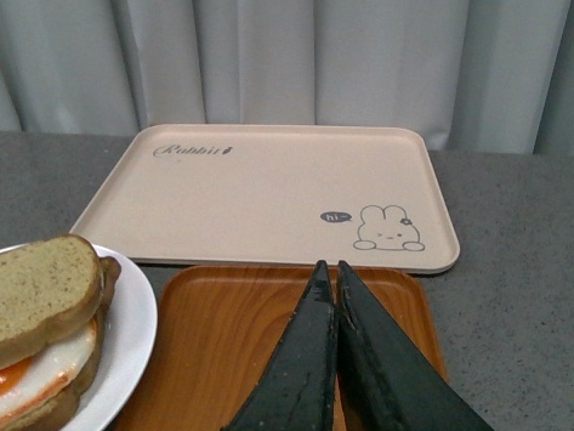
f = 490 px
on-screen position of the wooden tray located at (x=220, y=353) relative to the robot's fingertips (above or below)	Below.
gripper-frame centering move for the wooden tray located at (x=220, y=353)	Left by 5.3 cm, down by 23.8 cm.
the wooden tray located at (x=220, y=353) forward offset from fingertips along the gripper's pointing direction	16.8 cm.
